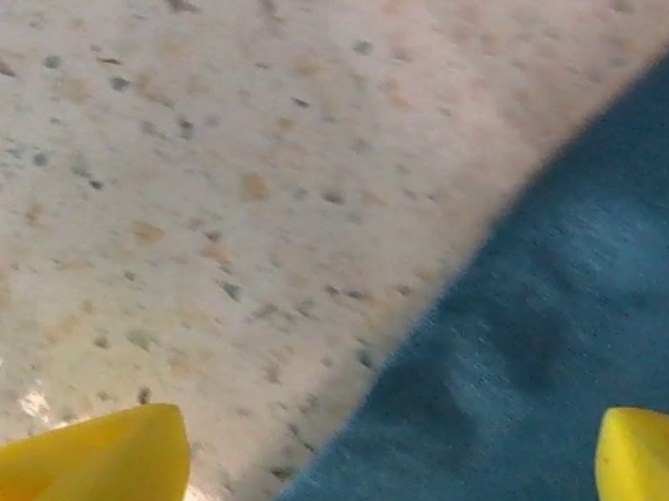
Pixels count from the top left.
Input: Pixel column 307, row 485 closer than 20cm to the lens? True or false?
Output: True.
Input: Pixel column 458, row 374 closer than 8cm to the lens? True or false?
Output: False.
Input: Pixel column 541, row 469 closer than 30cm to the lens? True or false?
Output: True.
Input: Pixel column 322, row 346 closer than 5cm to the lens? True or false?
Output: False.
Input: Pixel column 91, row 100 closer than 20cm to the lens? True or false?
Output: True.
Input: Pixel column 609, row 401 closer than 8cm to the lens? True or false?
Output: False.
